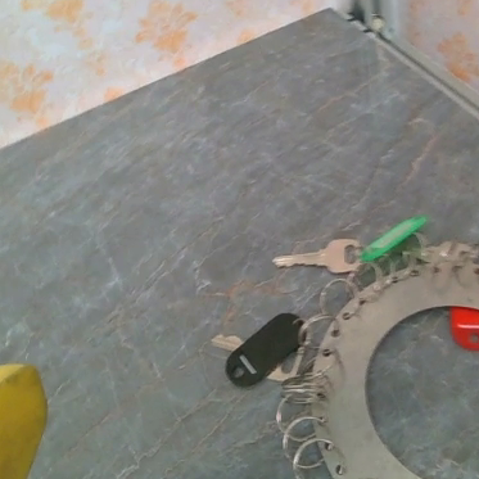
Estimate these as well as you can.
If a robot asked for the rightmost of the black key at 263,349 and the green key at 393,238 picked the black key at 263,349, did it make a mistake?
Yes.
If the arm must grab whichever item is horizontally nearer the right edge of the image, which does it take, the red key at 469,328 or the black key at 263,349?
The red key.
